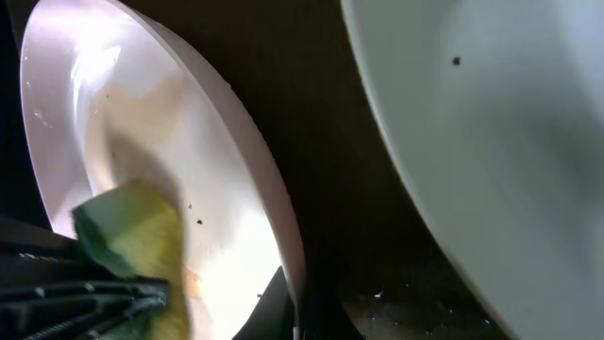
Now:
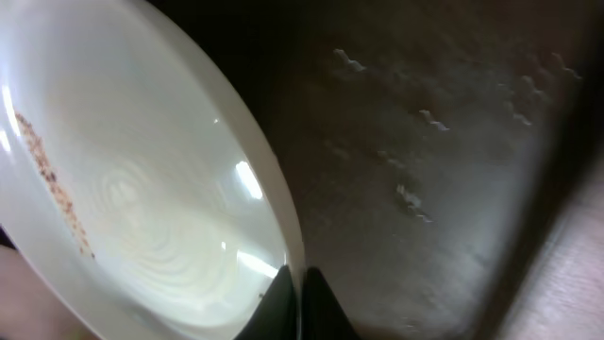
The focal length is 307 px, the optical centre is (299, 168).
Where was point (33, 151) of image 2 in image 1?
out of view
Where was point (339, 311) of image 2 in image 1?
on the gripper
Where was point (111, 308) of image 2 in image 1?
out of view
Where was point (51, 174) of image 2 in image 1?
out of view
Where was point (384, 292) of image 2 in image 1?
out of view
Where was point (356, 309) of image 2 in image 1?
out of view
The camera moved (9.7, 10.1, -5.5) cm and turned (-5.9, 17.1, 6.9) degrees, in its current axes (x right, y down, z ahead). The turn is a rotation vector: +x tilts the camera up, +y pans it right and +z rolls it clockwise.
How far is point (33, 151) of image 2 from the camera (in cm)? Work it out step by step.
In image 1: out of view, so can't triangulate
Depth ≈ 14.5 cm
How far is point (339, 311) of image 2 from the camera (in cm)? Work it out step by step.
In image 1: it moves with the camera, so can't triangulate
Depth ≈ 6.5 cm
